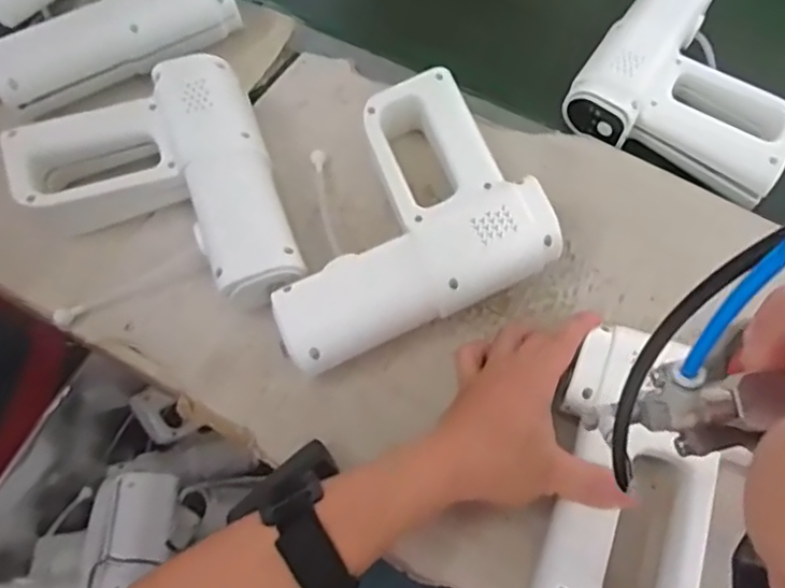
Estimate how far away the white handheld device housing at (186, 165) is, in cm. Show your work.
Edges: (153, 70), (257, 305)
Physical size ≈ 19.8 cm
Apparent size = √((257 − 153)² + (305 − 70)²) = 257 px
Focal length ≈ 630 px
Distance from the camera = focal length × physical size / apparent size = 630 × 19.8 / 257 = 48.5 cm
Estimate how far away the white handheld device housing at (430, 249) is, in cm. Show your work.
Edges: (275, 323), (545, 192)
Physical size ≈ 23.1 cm
Apparent size = √((545 − 275)² + (323 − 192)²) = 300 px
Distance from the camera = focal length × physical size / apparent size = 630 × 23.1 / 300 = 48.5 cm
